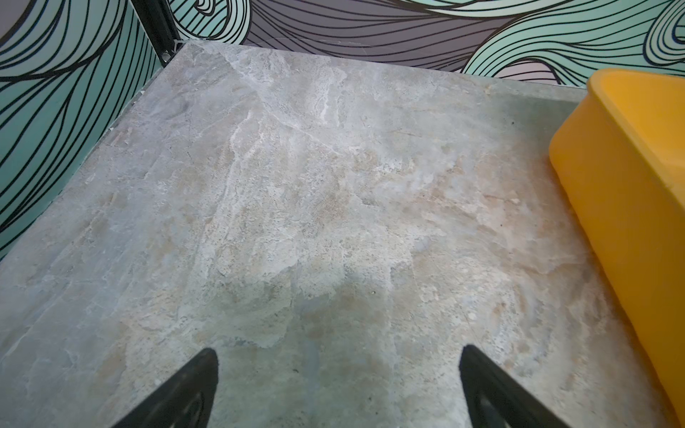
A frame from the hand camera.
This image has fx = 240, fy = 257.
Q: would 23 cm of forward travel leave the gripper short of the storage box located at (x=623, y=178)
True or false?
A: False
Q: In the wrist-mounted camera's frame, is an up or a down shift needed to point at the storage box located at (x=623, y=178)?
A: Up
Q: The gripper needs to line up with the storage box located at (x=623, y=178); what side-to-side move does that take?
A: Right 20.2 cm
